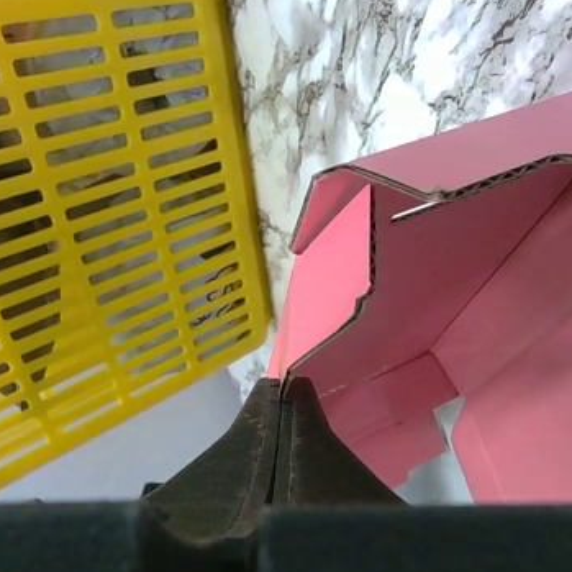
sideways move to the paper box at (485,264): 5 centimeters right
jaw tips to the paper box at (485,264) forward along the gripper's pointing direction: 4 centimeters
